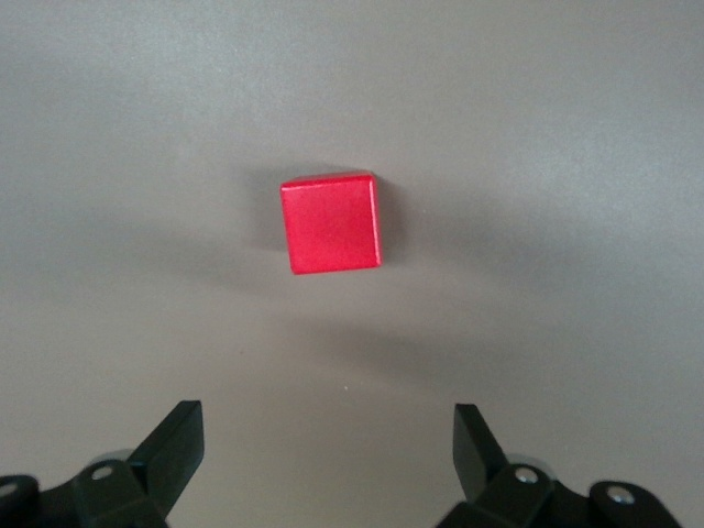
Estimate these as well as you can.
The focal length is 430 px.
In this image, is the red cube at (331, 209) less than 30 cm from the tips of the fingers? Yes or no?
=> yes
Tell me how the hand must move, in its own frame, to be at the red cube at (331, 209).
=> 0.2 cm to the left, 8.8 cm up, 6.6 cm forward
